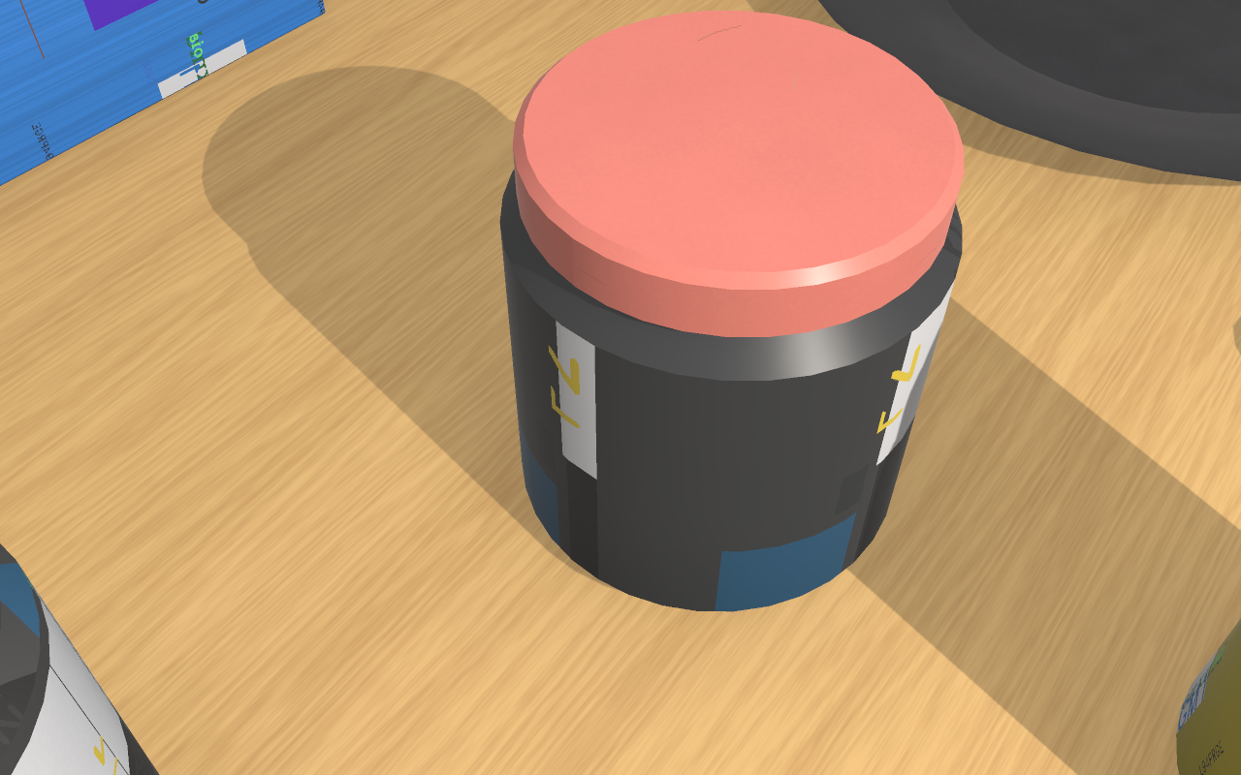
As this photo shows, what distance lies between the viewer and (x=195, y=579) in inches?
10.71

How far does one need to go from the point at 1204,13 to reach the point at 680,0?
18.5 centimetres

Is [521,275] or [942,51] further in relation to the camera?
[942,51]

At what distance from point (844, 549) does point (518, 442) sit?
0.087 meters

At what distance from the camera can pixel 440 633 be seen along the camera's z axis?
10.37 inches

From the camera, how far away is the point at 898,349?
8.38 inches

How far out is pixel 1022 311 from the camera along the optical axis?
33.1cm

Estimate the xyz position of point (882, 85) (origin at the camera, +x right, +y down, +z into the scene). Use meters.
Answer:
(0.050, -0.057, 0.227)

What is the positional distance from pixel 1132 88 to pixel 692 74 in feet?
0.750

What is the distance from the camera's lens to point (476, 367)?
31.6 cm

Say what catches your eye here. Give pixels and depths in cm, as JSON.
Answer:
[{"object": "jar", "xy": [724, 299], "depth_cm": 19.5}]

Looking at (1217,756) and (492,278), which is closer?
(1217,756)

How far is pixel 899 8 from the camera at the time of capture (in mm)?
412

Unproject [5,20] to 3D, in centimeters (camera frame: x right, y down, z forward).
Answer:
(-17.4, -10.4, 33.9)

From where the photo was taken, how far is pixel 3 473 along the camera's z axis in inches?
11.49

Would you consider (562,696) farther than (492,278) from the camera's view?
No

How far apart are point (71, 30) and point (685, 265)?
253 mm

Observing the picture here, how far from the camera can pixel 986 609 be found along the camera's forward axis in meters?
0.268
